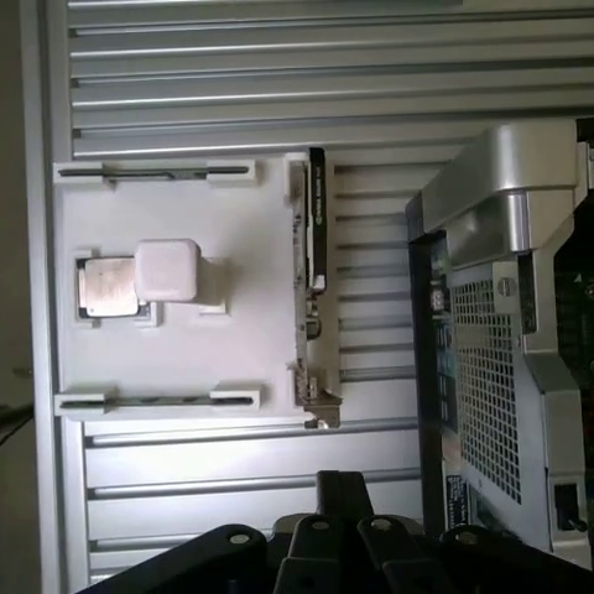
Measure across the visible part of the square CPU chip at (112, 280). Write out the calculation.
Real size ~ 4.3 cm
Edges: (111, 258), (114, 317)
Apparent size = sqrt((114 - 111)**2 + (317 - 258)**2) = 59 px
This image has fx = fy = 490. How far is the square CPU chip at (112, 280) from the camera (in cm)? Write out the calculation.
Depth = focal length * real size / apparent size = 490 * 4.3 / 59 = 35.7 cm
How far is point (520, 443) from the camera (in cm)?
22.9
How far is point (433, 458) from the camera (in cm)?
35.8
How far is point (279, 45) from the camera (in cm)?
38.4
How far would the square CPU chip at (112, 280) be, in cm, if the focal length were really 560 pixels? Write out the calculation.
Depth = focal length * real size / apparent size = 560 * 4.3 / 59 = 40.8 cm
